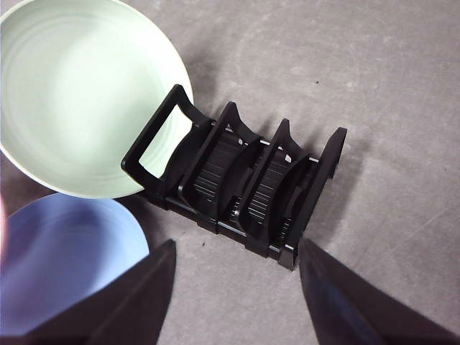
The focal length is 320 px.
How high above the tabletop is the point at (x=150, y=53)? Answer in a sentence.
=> Its height is 7.8 cm.
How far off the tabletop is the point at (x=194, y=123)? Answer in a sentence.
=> Its height is 3.5 cm.
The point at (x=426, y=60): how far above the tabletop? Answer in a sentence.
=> Its height is 0.0 cm.
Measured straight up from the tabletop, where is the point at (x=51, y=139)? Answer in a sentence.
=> Its height is 8.7 cm.
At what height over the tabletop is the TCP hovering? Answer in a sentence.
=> I'd estimate 20.1 cm.
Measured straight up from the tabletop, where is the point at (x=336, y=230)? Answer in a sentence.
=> It's 0.0 cm up.
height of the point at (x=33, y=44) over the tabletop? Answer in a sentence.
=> Its height is 14.2 cm.
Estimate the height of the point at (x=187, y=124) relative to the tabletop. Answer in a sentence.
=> It's 3.1 cm up.
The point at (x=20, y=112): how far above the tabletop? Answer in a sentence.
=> It's 11.7 cm up.
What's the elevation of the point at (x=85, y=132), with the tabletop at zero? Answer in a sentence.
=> Its height is 7.2 cm.
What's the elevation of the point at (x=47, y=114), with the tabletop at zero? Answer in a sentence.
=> Its height is 9.9 cm.
